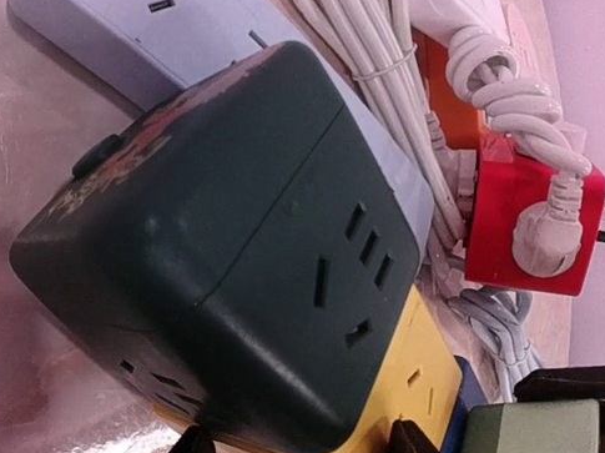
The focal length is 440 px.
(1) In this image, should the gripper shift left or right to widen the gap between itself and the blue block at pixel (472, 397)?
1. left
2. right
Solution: 1.
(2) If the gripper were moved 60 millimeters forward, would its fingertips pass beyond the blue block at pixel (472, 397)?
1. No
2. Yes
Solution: 2.
